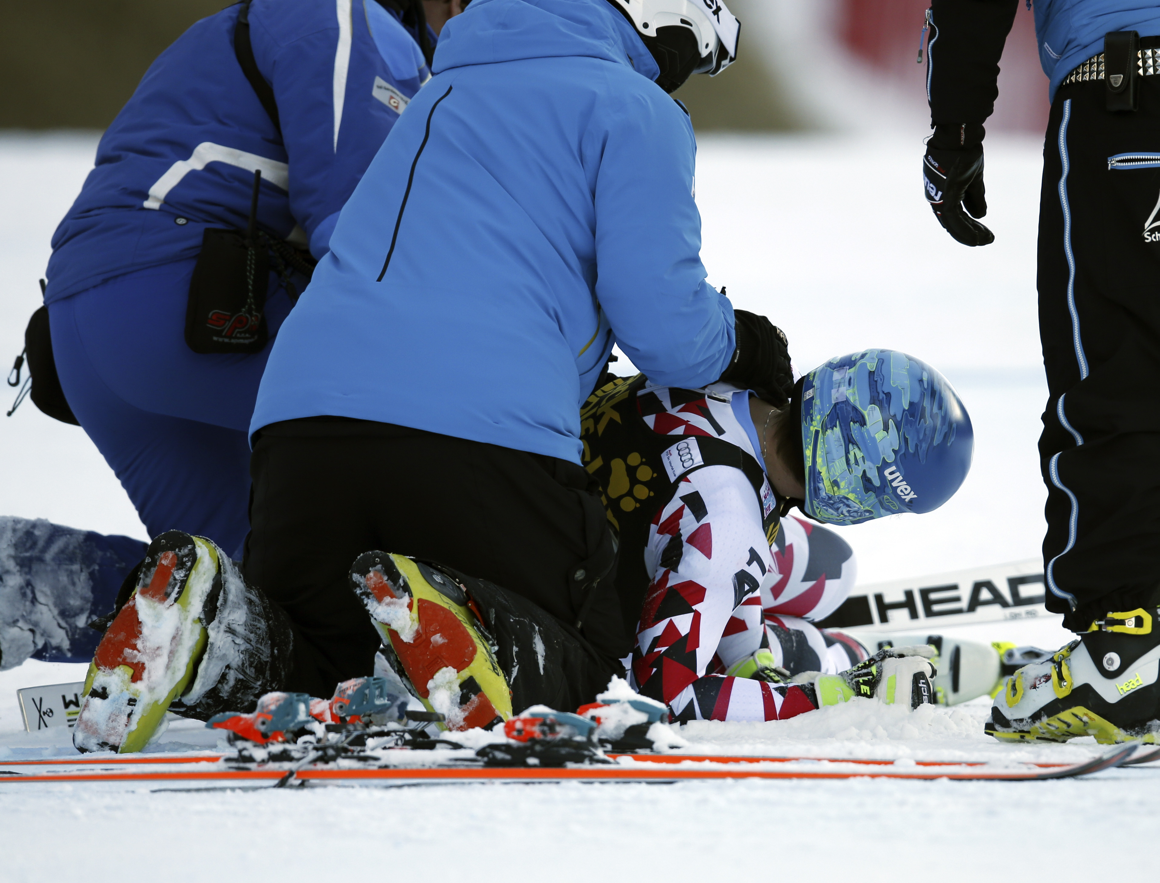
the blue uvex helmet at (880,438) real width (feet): 0.8
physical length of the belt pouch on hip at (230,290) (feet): 0.9
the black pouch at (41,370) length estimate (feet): 0.7
